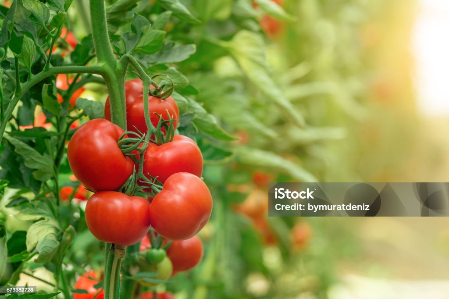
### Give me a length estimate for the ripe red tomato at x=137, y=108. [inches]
2.9 inches

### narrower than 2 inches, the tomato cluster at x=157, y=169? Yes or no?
no

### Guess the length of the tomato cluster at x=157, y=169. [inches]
7.0 inches

